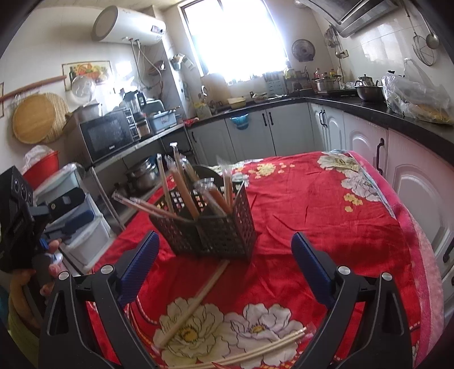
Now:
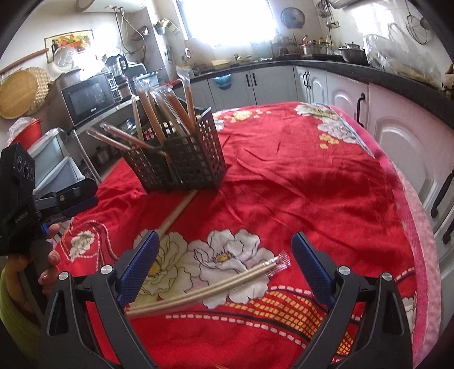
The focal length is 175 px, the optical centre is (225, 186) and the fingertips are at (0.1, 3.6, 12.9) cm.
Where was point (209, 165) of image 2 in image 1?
[243, 240]
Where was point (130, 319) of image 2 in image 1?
out of view
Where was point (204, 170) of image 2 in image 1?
[238, 245]
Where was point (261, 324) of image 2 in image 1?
out of view
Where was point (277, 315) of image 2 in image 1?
out of view
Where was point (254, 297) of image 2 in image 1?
[285, 360]
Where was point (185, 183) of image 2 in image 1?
[217, 252]
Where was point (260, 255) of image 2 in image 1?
[291, 326]
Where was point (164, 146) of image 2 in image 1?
[197, 221]
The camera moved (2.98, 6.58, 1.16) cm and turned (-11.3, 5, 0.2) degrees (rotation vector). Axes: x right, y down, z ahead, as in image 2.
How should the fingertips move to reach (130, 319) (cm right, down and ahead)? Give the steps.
Match in image 1: out of view, so can't triangulate
Depth by eye ≈ 13.7 cm
Right of the camera ≈ -11.1 cm
Down from the camera ≈ 15.7 cm
From the fingertips = (right, down, depth) − fingertips = (-11.1, 15.7, 13.7) − (0.1, 3.6, 12.9) = (-11.2, 12.1, 0.8) cm
Between the fingers? no
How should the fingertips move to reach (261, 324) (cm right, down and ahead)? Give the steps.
Match in image 1: out of view, so can't triangulate
Depth by eye ≈ 11.9 cm
Right of the camera ≈ 3.3 cm
Down from the camera ≈ 12.5 cm
From the fingertips = (right, down, depth) − fingertips = (3.3, 12.5, 11.9) − (0.1, 3.6, 12.9) = (3.2, 8.9, -1.0) cm
Between the fingers? no
